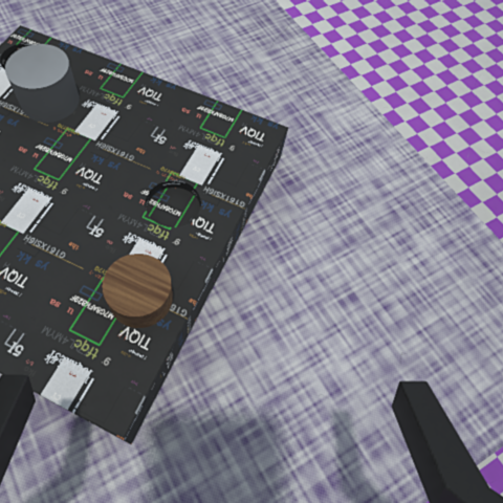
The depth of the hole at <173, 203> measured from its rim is 6 millimetres.
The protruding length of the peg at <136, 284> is 14 millimetres.
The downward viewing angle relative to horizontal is 62°.
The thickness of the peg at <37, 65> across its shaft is 29 millimetres.
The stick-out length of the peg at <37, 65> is 22 millimetres.
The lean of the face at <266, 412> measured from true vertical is 90°.
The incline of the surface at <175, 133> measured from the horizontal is 0°.
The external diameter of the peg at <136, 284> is 26 millimetres.
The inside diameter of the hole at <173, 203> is 26 millimetres.
